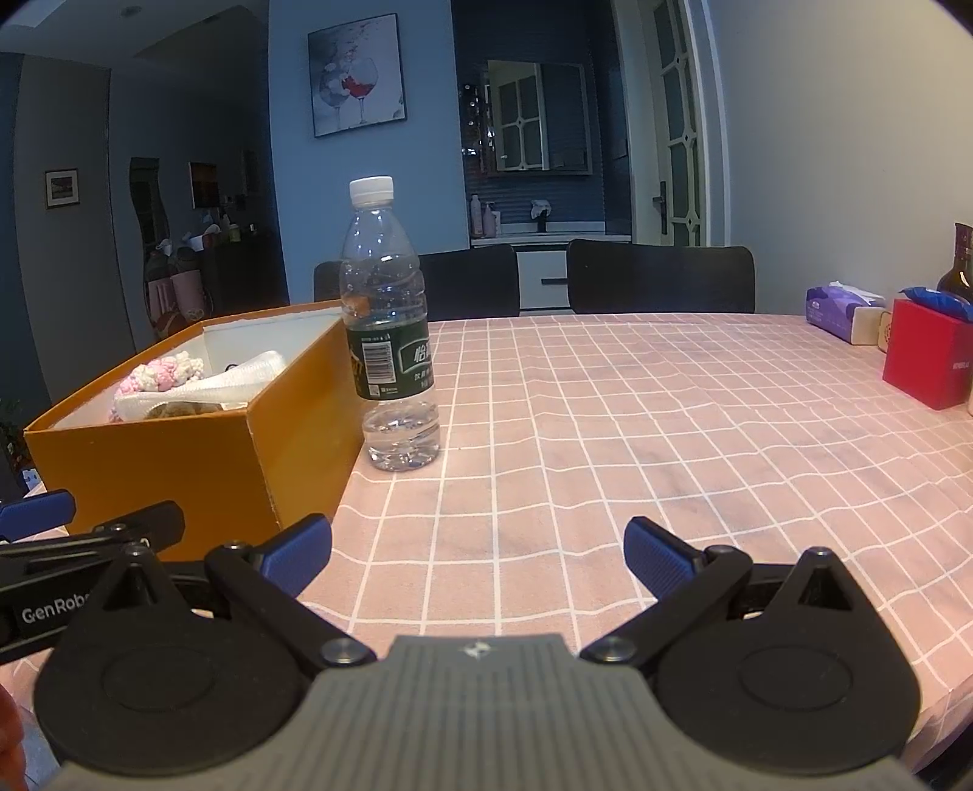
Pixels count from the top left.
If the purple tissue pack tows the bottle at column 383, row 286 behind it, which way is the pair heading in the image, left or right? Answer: right
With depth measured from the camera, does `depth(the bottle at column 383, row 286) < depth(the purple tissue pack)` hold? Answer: yes
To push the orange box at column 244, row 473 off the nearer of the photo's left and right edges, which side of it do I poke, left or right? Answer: right
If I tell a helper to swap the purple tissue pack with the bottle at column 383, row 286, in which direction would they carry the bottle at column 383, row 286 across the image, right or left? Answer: right
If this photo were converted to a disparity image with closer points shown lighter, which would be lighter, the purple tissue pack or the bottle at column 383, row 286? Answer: the bottle
